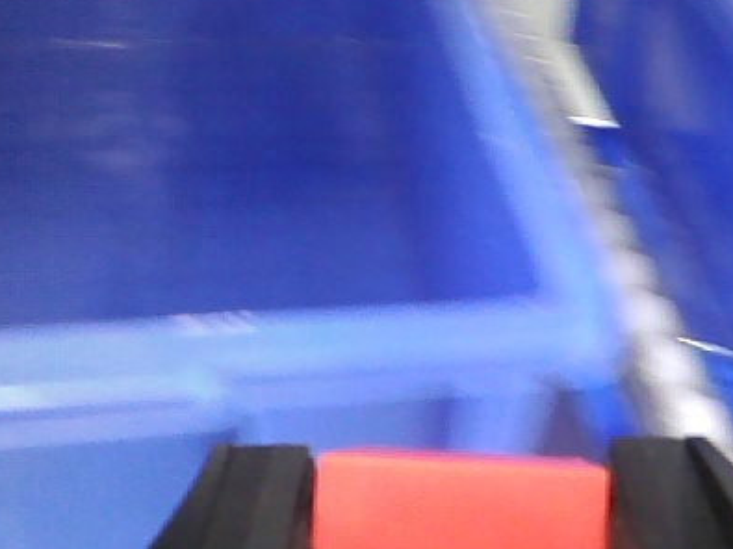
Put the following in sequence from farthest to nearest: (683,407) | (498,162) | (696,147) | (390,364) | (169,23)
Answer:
(169,23) > (696,147) > (683,407) > (498,162) > (390,364)

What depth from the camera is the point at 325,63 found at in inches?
26.68

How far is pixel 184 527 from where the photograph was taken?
0.096 m

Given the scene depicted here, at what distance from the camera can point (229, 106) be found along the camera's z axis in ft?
2.076

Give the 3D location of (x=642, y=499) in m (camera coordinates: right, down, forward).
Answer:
(0.029, 0.024, 0.096)

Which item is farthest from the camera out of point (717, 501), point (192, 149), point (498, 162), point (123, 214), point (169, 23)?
point (169, 23)

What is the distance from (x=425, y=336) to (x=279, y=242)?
0.280 m

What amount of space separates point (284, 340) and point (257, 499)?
0.536ft

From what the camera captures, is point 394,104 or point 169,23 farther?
point 169,23

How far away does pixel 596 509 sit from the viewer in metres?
0.100

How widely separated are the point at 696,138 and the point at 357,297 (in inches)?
8.31

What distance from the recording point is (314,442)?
0.899ft

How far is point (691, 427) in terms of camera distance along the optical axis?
444 millimetres

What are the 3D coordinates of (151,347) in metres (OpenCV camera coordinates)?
(-0.059, 0.020, 0.263)

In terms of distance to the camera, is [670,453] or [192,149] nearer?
[670,453]

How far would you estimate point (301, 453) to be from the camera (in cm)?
11.1

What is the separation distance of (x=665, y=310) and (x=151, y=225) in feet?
0.991

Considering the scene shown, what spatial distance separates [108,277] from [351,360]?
0.287 meters

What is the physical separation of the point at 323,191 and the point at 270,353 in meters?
0.317

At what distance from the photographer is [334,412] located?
27.6 cm

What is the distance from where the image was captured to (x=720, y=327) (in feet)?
1.620

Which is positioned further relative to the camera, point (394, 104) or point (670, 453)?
point (394, 104)

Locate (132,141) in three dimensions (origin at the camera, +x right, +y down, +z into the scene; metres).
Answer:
(-0.148, -0.085, 0.600)
